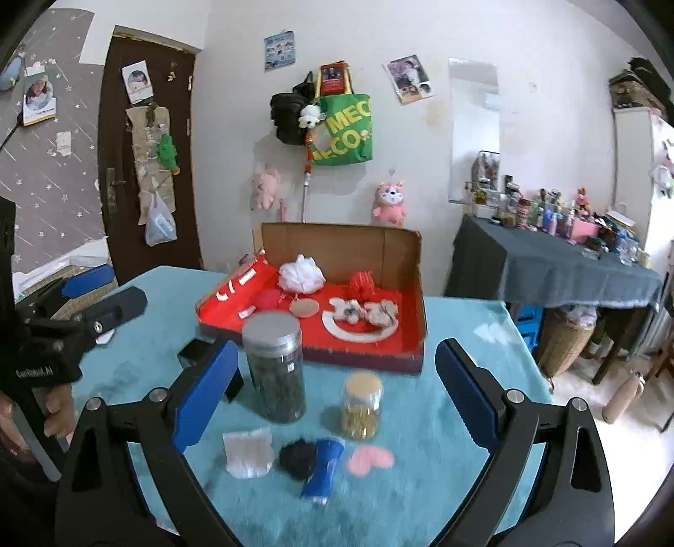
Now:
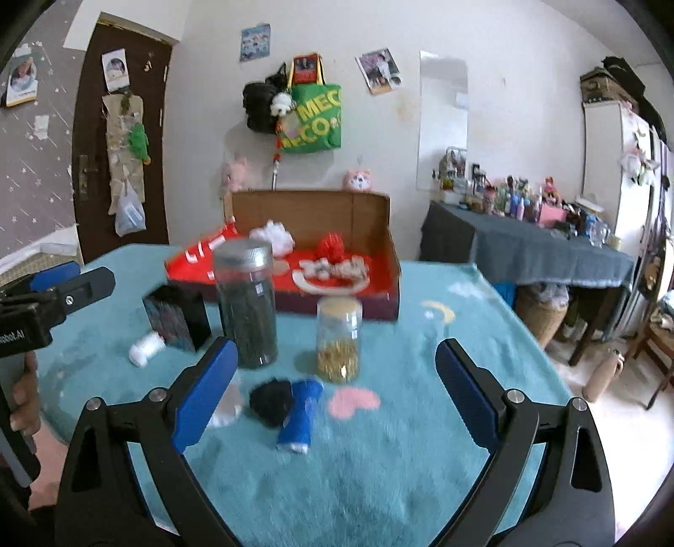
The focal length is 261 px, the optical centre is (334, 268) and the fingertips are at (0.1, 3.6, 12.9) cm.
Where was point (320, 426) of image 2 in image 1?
[339, 481]
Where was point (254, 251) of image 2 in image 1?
[286, 339]
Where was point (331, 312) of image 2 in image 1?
[356, 392]
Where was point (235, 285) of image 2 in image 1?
[266, 364]
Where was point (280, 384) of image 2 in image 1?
[307, 446]
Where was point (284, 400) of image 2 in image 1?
[309, 463]
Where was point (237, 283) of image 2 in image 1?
[268, 363]
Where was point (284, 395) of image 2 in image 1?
[310, 459]
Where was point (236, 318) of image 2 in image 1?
[267, 388]
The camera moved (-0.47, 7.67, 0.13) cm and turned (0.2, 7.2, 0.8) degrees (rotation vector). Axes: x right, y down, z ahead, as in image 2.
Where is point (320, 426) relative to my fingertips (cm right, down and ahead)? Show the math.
Same point in image 1: (339, 481)
Lens distortion: too large to triangulate
Depth by eye: about 19.0 cm
Right of the camera: about -1.2 cm
Down from the camera: about 13.3 cm
From the fingertips = (right, down, depth) - fingertips = (-1.2, 13.3, 19.0) - (0.1, 3.6, 12.9) = (-1.3, 9.7, 6.1) cm
Would the fingertips close on that exact spot? no
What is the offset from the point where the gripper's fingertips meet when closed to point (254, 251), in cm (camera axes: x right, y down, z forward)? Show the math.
Same point in image 1: (286, 339)
Lens distortion: small
Without the rotation = (286, 339) rotated by (-0.2, -7.2, -0.8) degrees = (252, 343)
Disparity in y = 343 - 251 = 92 px
Pixels from centre = 343 - 268 = 75 px
Depth = (focal length * move down - pixels from centre * move ahead) / disparity = (261 * 7.67 - 75 * 0.13) / 92 = (2001.87 - 9.75) / 92 = 1992.12 / 92 = 21.7 cm
Right of the camera: about -6.9 cm
Down from the camera: about -1.4 cm
From the fingertips = (right, down, depth) - fingertips = (-6.9, -1.4, 21.7) - (0.1, 3.6, 12.9) = (-7.0, -5.0, 8.8) cm
Would the fingertips close on that exact spot? no
